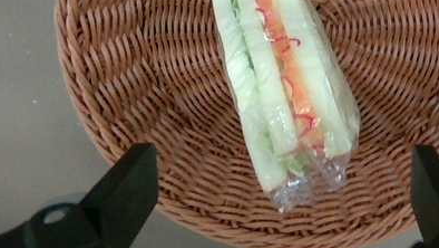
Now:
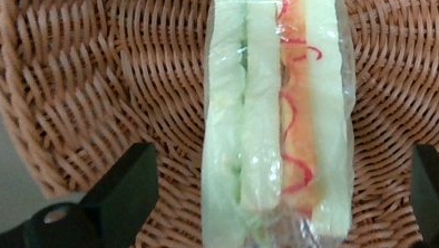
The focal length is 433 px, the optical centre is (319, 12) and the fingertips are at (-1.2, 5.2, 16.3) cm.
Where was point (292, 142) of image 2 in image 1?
[296, 104]
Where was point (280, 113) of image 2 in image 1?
[284, 90]
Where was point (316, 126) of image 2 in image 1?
[308, 88]
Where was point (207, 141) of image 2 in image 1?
[242, 122]
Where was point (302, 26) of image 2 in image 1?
[281, 27]
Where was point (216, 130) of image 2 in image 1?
[245, 114]
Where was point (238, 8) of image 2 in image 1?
[236, 30]
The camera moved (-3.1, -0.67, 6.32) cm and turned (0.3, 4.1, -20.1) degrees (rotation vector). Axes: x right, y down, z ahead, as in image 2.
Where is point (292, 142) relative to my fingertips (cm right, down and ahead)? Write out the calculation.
In image 1: (296, 104)
Lens distortion: small
Without the rotation = (296, 104) rotated by (-0.3, -4.1, 20.1) degrees = (234, 88)
Parallax in x = 234 - 292 = -58 px
Pixels from centre = 234 - 319 = -85 px
Depth = (focal length * move right - pixels from centre * move ahead) / parallax = (433 * (-3.1) - (-85) * 6.32) / (-58) = (-1342.3 - (-537.2)) / (-58) = -805.1 / (-58) = 13.9 cm
Right of the camera = (x - centre x) * depth / focal length = (292 - 319) * 13.9 / 433 = -0.9 cm
Down from the camera = (y - centre y) * depth / focal length = (142 - 12) * 13.9 / 433 = 4.2 cm
From the fingertips = (right, down, depth) - fingertips = (-0.9, 4.2, 13.9) - (-1.2, 5.2, 16.3) = (0.3, -1.0, -2.4) cm
Between the fingers? maybe
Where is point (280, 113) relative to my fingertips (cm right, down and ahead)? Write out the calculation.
In image 1: (284, 90)
Lens distortion: small
Without the rotation = (284, 90) rotated by (-0.3, -4.1, 20.1) degrees = (228, 71)
Parallax in x = 228 - 280 = -52 px
Pixels from centre = 228 - 319 = -91 px
Depth = (focal length * move right - pixels from centre * move ahead) / parallax = (433 * (-3.1) - (-91) * 6.32) / (-52) = (-1342.3 - (-575.12)) / (-52) = -767.18 / (-52) = 14.8 cm
Right of the camera = (x - centre x) * depth / focal length = (280 - 319) * 14.8 / 433 = -1.3 cm
Down from the camera = (y - centre y) * depth / focal length = (113 - 12) * 14.8 / 433 = 3.5 cm
From the fingertips = (right, down, depth) - fingertips = (-1.3, 3.5, 14.8) - (-1.2, 5.2, 16.3) = (-0.1, -1.7, -1.5) cm
Between the fingers? no
